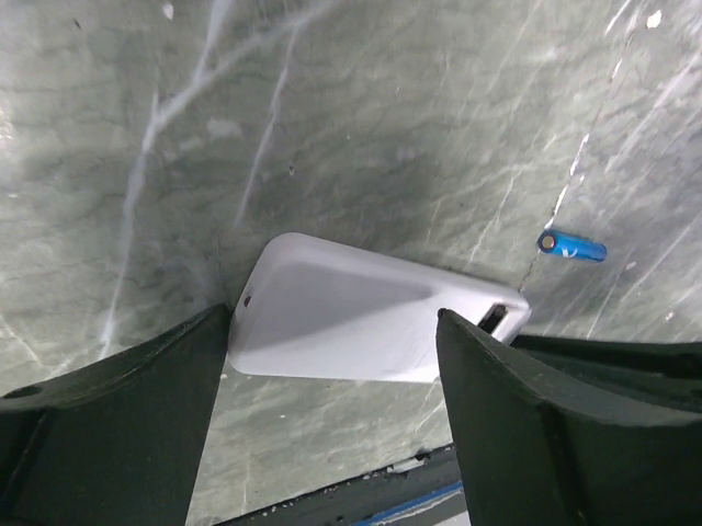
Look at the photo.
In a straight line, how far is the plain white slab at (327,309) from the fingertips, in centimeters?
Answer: 0.4 cm
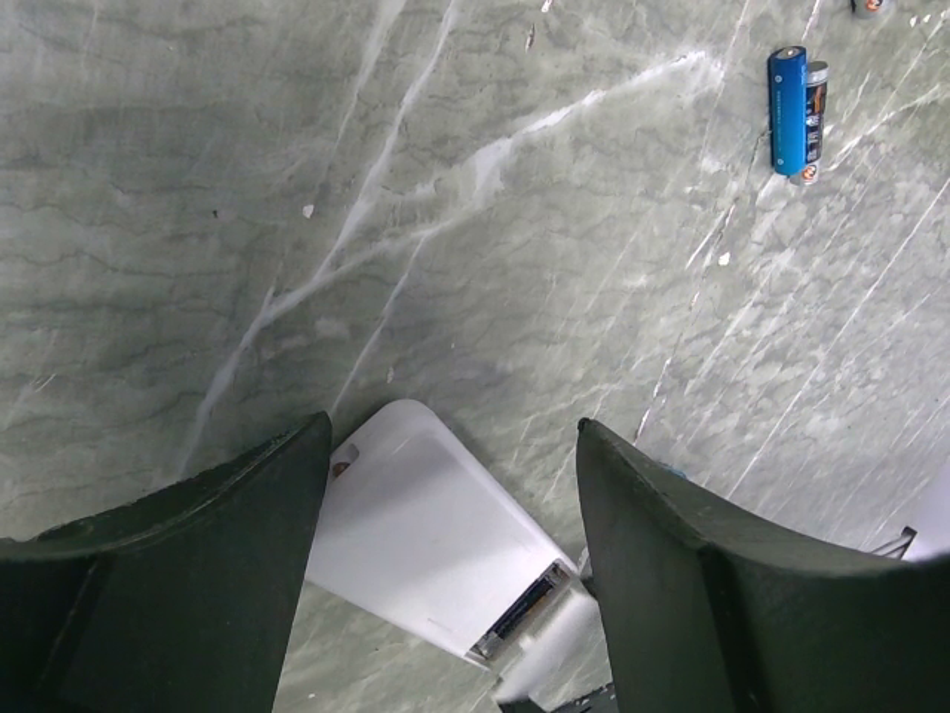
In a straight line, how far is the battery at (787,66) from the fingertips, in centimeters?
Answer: 15.9 cm
